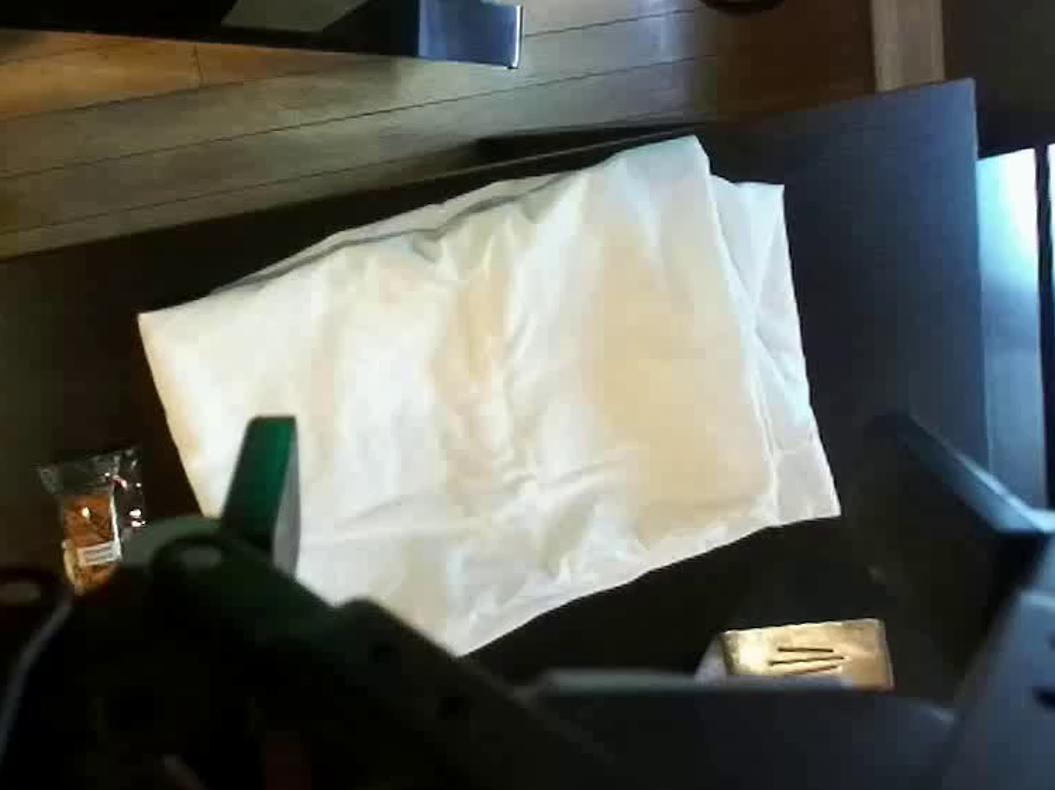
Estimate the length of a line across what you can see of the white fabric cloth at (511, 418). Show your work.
Actual span: about 24.5 cm
Opposite edges: (441, 205), (572, 601)
Apparent span = sqrt((572 - 441)^2 + (601 - 205)^2) = 417 px
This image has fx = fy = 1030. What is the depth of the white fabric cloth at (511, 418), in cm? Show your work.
Depth = focal length * actual span / apparent span = 1030 * 24.5 / 417 = 60.5 cm
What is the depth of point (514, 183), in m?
0.592
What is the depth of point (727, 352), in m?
0.602
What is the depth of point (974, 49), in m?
1.437
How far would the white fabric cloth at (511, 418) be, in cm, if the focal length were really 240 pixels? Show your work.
Depth = focal length * actual span / apparent span = 240 * 24.5 / 417 = 14.1 cm
